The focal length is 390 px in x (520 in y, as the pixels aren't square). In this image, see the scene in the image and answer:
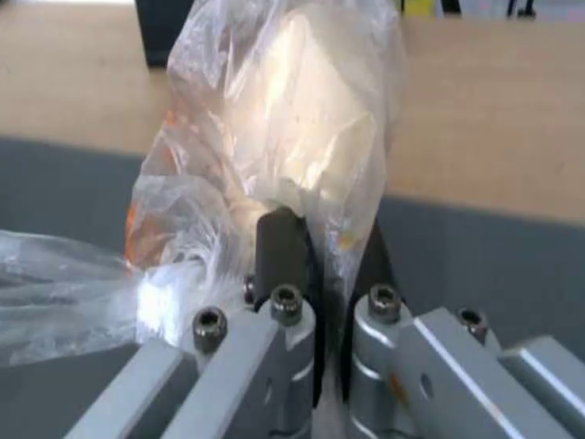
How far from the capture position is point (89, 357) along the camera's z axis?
158 millimetres

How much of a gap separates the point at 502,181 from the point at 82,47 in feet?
1.276

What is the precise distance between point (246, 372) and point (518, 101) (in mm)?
292

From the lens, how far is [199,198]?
13.9cm

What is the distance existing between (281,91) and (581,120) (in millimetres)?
245

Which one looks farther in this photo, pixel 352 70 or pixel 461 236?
pixel 461 236

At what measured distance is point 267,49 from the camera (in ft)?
0.446

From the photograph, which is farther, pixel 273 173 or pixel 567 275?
pixel 567 275

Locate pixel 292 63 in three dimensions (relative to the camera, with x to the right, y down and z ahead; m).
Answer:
(-0.001, -0.040, 0.130)

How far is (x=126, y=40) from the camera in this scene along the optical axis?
0.395 meters

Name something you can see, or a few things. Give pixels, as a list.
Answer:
- clear plastic bag (277, 128)

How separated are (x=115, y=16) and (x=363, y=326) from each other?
470 mm

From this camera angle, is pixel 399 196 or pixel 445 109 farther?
pixel 445 109

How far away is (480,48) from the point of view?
13.76 inches

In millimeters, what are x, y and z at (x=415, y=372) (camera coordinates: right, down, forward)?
(26, 25, 85)

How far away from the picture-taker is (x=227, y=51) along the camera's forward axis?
141 mm

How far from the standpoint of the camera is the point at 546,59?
0.332 metres

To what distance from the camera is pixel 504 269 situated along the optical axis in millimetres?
190
